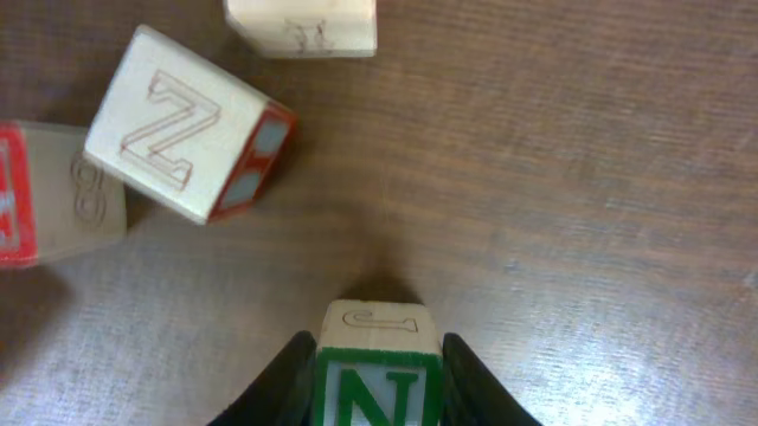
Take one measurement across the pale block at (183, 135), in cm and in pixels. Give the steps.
True size ≈ 3.1 cm
Opposite edges: (149, 195), (221, 70)
Size in the image = sqrt((221 - 149)^2 + (195 - 70)^2) = 144 px
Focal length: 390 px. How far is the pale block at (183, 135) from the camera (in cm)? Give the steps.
Distance from the camera = focal length * true size / size in the image = 390 * 3.1 / 144 = 8.4 cm
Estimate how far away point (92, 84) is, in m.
0.11
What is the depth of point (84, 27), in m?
0.11
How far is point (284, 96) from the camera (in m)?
0.11
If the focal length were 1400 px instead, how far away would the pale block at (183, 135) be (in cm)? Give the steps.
Distance from the camera = focal length * true size / size in the image = 1400 * 3.1 / 144 = 30.1 cm
